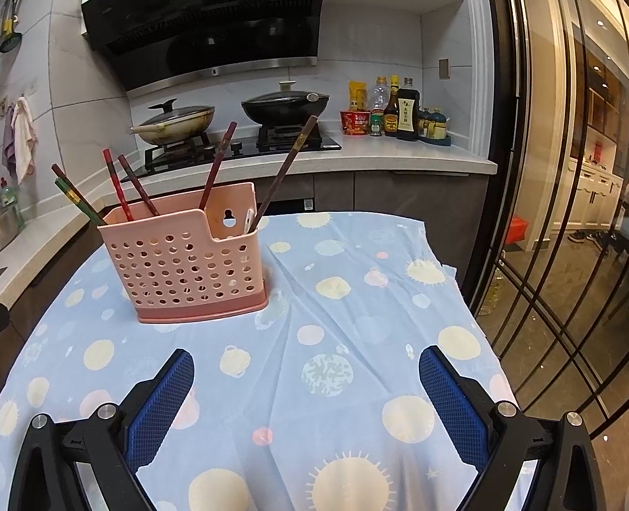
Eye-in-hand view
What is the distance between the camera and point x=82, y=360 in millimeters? around 249 mm
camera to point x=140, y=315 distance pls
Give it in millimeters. around 315 mm
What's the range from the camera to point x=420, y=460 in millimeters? around 175 mm
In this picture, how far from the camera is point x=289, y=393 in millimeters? around 239 mm
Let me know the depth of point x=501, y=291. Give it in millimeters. around 1182 mm
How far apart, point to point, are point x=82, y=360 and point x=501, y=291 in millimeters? around 1558 mm
